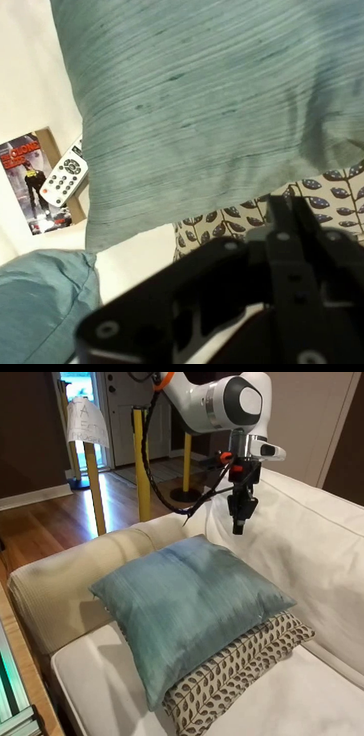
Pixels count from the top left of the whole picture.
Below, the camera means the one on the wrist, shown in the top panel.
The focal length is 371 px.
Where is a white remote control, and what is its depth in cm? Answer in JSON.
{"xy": [65, 177], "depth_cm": 61.4}
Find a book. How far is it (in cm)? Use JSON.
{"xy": [21, 177], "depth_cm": 65.3}
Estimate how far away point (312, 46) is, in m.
0.180
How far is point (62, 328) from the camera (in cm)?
63.6
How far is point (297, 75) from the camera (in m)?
0.185
